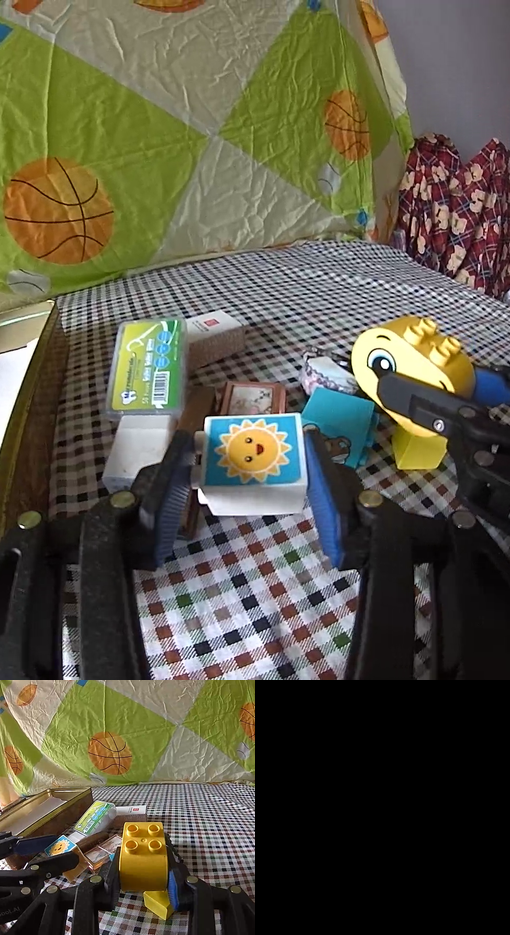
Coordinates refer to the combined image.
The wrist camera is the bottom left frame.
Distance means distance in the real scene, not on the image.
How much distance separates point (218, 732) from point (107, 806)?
440 millimetres

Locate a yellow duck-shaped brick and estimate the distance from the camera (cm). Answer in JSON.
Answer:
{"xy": [143, 859], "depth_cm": 8.9}

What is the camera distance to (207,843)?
20.2cm

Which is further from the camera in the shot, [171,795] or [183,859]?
[171,795]

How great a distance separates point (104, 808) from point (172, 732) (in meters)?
0.345

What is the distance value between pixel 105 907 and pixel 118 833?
20.1cm

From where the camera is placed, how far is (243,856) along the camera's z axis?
156mm

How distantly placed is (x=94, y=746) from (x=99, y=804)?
0.971ft

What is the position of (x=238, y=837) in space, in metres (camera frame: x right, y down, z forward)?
(0.188, 0.050, 0.196)

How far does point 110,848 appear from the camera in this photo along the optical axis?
20.1 cm

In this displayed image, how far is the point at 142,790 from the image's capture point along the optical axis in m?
0.468

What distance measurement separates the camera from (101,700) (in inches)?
15.86

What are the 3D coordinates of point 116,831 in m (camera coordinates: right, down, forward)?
(-0.020, 0.044, 0.269)

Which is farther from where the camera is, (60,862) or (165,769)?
(165,769)

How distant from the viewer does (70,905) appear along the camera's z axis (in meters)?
0.064

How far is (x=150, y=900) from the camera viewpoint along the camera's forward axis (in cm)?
11.0

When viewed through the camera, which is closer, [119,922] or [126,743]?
[119,922]

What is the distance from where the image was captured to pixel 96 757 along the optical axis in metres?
0.490
